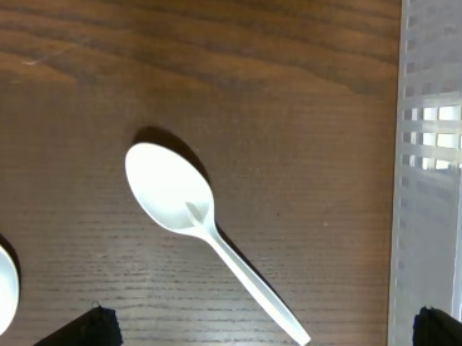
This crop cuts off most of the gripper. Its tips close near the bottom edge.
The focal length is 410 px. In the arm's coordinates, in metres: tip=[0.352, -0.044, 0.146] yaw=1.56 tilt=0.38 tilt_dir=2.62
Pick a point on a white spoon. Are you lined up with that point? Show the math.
White spoon: at (172, 189)
Spot straight below the gripper: (211, 212)
Gap right in the image: about -0.023 m
Gap up in the image: about 0.015 m
Image right, in the arm's axes = (cos(yaw), sin(yaw)) = (cos(1.56), sin(1.56)) = (0.011, 1.000)
Image up, in the arm's axes = (-sin(yaw), cos(yaw)) = (-1.000, 0.011)
Move = gap right * image right + gap up * image up = -0.023 * (0.011, 1.000) + 0.015 * (-1.000, 0.011) = (-0.015, -0.023) m
Target = tip + move = (0.352, -0.044) + (-0.015, -0.023) = (0.337, -0.067) m
Distance to move = sqrt((-0.015)^2 + (-0.023)^2) = 0.027 m
Lined up (within 0.02 m)? 0.027 >= 0.02, so no
